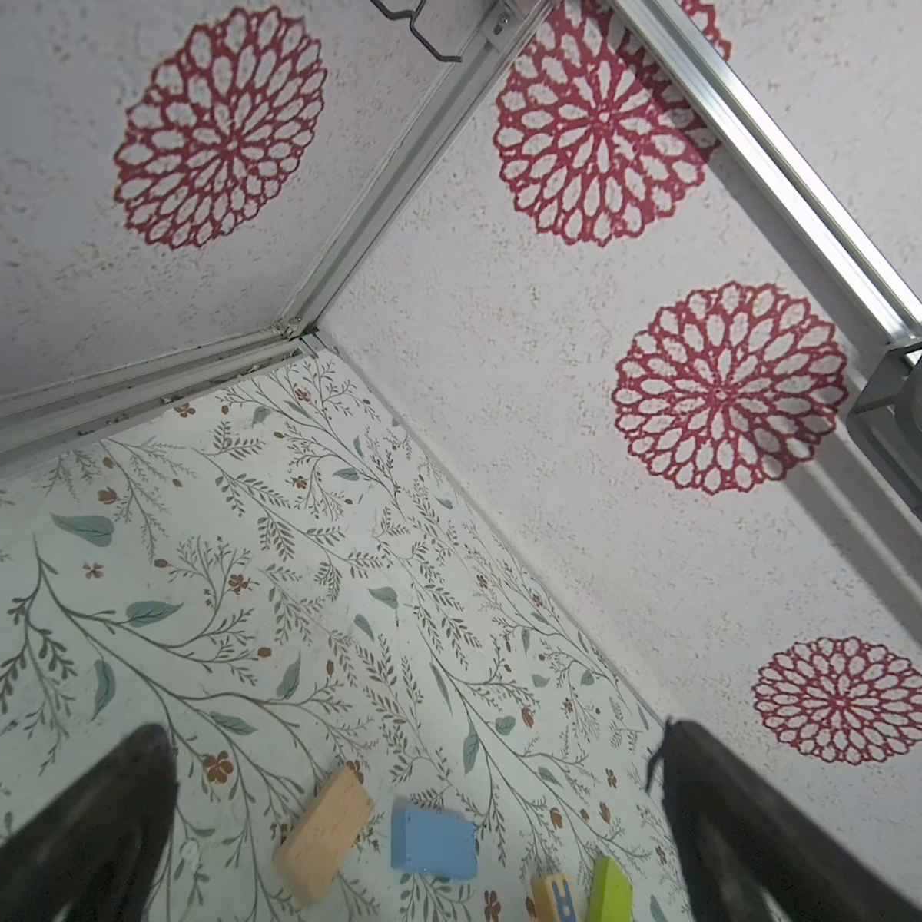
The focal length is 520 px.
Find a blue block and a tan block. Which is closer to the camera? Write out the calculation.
Blue block: pixel (434, 843), depth ≈ 32.9 cm
Tan block: pixel (326, 835), depth ≈ 28.9 cm
Depths: 28.9 < 32.9
Answer: tan block
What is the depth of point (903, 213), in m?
0.432
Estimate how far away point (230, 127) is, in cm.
33.9
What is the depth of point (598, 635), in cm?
67.1
